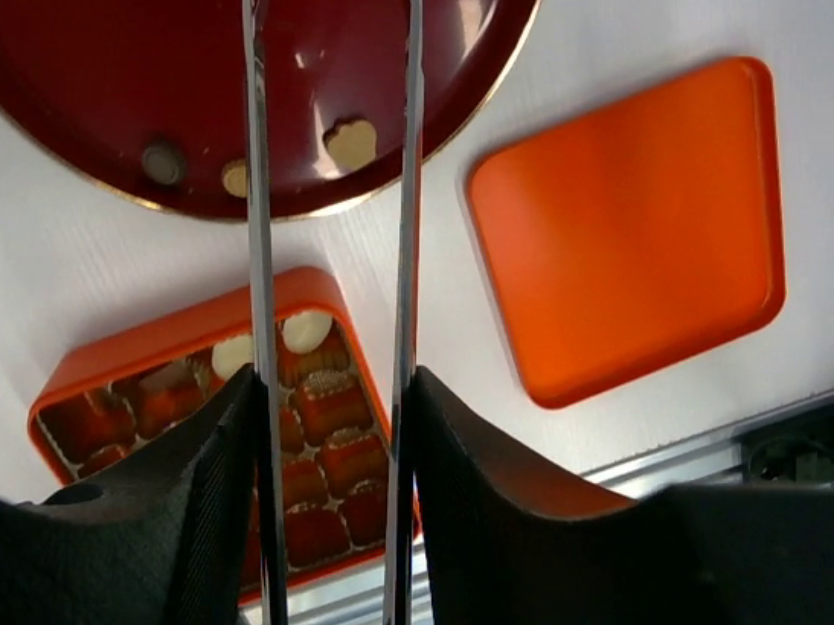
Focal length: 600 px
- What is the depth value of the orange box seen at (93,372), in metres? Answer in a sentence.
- The orange box seen at (93,372) is at a depth of 0.321m.
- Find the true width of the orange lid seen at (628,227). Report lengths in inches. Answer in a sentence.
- Side to side, the width of the orange lid seen at (628,227) is about 7.4in.
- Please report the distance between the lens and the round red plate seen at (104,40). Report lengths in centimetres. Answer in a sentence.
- From the viewpoint of this photo, the round red plate seen at (104,40) is 29.8cm away.
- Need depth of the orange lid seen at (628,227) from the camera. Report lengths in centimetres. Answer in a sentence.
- Relative to the camera, the orange lid seen at (628,227) sits at a depth of 37.4cm.
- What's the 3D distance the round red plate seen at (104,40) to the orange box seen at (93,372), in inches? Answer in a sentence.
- The 3D distance between the round red plate seen at (104,40) and the orange box seen at (93,372) comes to 6.7in.
